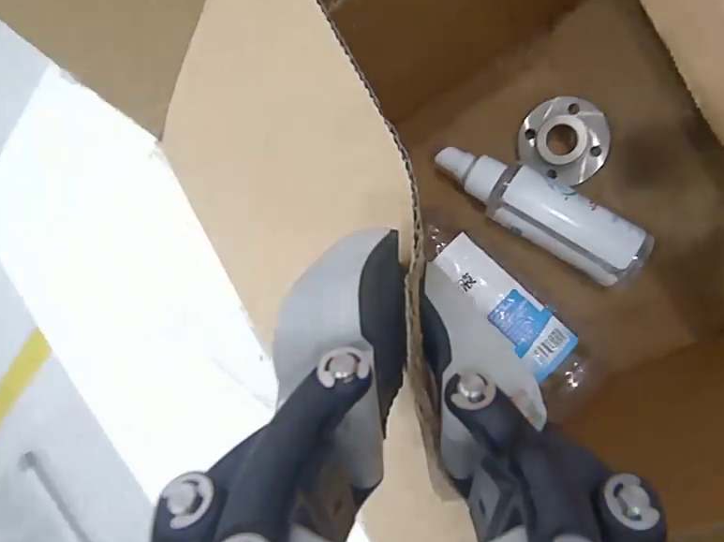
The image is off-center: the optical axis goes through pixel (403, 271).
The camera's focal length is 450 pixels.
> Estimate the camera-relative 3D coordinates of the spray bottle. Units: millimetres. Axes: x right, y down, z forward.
(82, -31, 266)
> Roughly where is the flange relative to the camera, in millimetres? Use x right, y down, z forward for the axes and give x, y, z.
(91, -78, 269)
